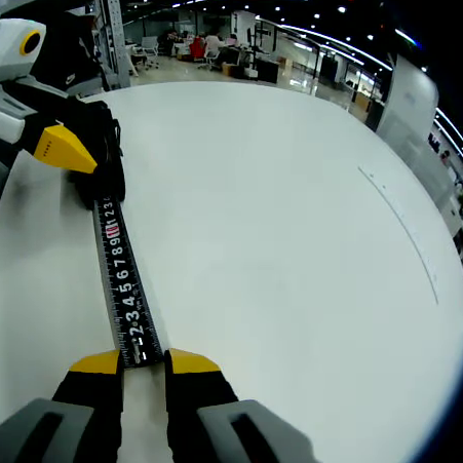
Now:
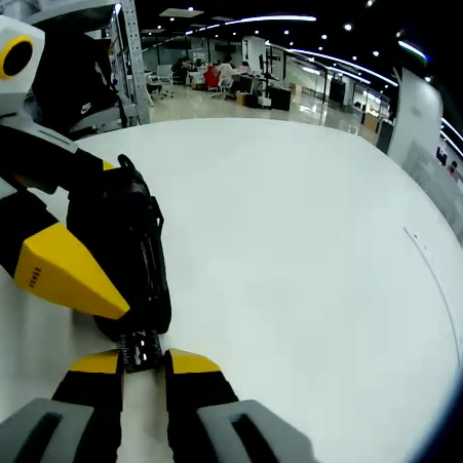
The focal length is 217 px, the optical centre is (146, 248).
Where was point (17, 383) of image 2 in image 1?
[17, 254]
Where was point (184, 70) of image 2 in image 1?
[170, 41]
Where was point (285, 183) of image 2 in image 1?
[233, 124]
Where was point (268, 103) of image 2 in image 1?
[255, 74]
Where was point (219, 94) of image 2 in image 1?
[204, 65]
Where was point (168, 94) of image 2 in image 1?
[153, 65]
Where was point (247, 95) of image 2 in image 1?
[233, 67]
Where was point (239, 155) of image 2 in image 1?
[197, 107]
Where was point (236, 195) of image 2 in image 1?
[187, 131]
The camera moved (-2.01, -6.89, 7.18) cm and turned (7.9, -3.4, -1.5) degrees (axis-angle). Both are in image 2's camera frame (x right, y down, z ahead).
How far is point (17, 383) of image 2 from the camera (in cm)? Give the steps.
Same point in image 1: (17, 254)
Lens distortion: too large to triangulate
Depth by eye ≈ 11.3 cm
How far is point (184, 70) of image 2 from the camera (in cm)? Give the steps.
Same point in image 1: (170, 41)
Lens distortion: too large to triangulate
Depth by eye ≈ 409.1 cm
